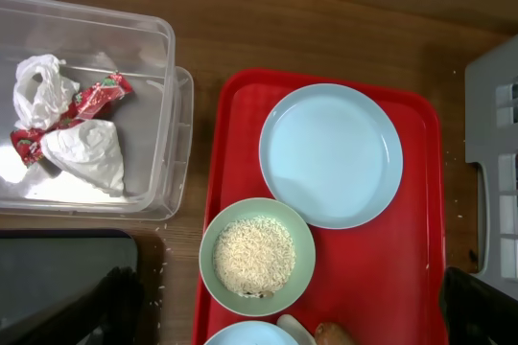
Query: Which would be closer to the fingertips, the red wrapper at x=89, y=105 or the green bowl at x=259, y=206?
1) the red wrapper 2) the green bowl
Result: 2
